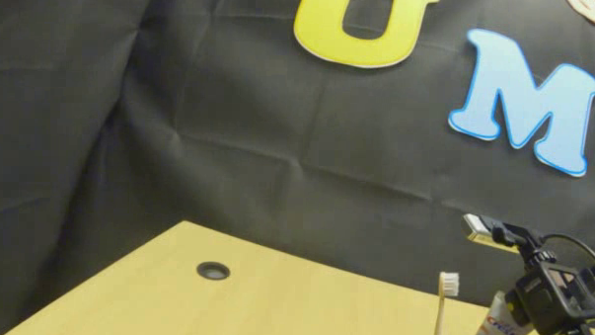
How far from the camera would you say the spot at pixel [47, 259] is, in meters?
Answer:
0.686 m
The spot at pixel [227, 241] vs the spot at pixel [104, 209], which is nearer the lens?
Answer:
the spot at pixel [227, 241]
Tell me the distance from the camera to the spot at pixel [355, 71]. Report lengths in meters.
Answer:
0.769 m
